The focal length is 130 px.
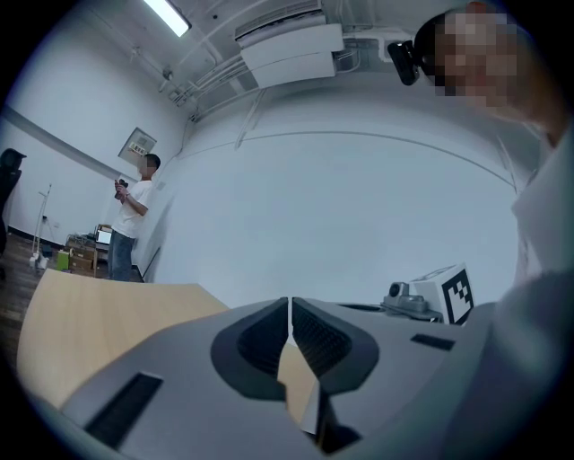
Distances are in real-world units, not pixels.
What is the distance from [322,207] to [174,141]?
2842 millimetres

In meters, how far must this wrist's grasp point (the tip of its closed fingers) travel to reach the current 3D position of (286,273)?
0.64

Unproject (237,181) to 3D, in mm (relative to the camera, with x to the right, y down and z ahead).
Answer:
(-421, -404, 1044)

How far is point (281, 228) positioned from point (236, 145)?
1.05 m

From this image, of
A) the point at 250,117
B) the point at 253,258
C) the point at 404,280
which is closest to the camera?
the point at 404,280

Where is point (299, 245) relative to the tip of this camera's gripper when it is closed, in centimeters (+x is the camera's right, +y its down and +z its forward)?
(5.2, 2.9, 63.2)

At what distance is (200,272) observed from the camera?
3.129 feet

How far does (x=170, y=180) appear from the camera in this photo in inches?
65.23

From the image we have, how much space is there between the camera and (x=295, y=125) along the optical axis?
3.271ft

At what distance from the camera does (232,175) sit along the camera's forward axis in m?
1.09

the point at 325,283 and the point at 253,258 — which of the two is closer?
the point at 325,283

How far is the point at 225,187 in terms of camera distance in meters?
1.08

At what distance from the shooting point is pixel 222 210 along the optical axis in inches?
40.16

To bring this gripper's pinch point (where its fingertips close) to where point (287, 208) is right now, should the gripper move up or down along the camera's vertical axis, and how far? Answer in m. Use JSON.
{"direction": "up", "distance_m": 0.188}

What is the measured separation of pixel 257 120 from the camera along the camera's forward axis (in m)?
1.29

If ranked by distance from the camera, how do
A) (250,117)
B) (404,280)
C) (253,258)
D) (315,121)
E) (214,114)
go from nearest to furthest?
(404,280) → (253,258) → (315,121) → (250,117) → (214,114)

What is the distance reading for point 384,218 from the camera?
0.62 metres

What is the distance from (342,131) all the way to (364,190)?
524mm

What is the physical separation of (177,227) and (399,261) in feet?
6.24

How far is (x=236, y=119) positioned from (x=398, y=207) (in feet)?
6.63

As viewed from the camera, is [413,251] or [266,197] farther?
[266,197]

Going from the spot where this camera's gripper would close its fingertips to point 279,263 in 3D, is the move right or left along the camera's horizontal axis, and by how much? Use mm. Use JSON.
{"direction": "left", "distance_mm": 58}

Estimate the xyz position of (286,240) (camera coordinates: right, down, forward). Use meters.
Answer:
(-0.010, 0.055, 0.775)

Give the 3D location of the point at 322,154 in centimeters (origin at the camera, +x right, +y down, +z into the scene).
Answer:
(23.3, -51.7, 83.7)

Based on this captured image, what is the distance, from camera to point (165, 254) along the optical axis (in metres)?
1.23

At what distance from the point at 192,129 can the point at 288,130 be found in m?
2.32
